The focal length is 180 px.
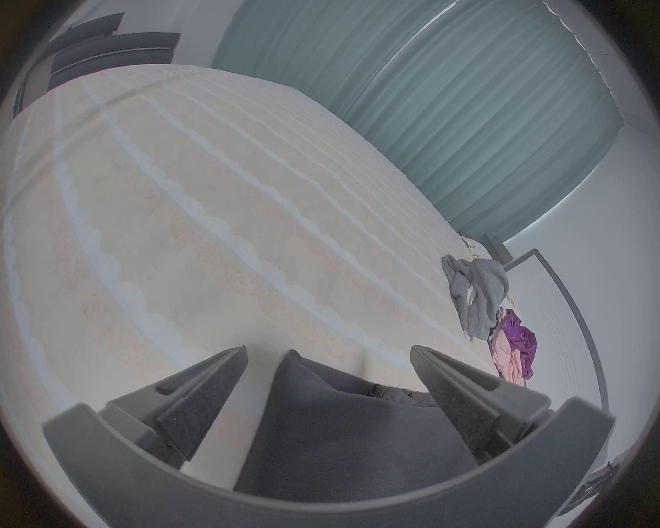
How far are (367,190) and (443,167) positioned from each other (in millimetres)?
1186

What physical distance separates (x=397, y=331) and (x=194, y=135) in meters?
0.327

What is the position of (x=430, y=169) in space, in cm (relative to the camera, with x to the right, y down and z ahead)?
(75.4, -70.4, 111.8)

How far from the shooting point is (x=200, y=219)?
0.383 ft

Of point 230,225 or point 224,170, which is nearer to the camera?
point 230,225

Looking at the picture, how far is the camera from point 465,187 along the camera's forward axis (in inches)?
42.75

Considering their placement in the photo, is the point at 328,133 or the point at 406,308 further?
the point at 328,133

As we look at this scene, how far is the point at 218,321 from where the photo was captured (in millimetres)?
93

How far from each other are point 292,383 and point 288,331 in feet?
0.112

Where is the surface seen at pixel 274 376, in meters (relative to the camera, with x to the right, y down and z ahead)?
(-0.032, 0.068, 0.094)

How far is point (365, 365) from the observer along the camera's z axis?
0.436 feet

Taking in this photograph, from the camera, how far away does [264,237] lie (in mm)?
143

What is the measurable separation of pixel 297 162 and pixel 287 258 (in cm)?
18.0

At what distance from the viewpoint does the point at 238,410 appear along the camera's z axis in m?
0.072

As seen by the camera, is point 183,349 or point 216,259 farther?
point 216,259

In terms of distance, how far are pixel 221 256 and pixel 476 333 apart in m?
0.419

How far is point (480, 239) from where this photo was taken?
1299mm

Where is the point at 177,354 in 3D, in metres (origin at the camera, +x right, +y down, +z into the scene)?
(-0.080, 0.048, 0.070)

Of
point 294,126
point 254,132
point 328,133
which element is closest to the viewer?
point 254,132

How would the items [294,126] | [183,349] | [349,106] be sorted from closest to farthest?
[183,349] < [294,126] < [349,106]

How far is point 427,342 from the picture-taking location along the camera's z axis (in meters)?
0.199

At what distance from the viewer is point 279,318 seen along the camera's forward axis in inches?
4.56

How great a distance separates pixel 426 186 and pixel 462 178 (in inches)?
11.42
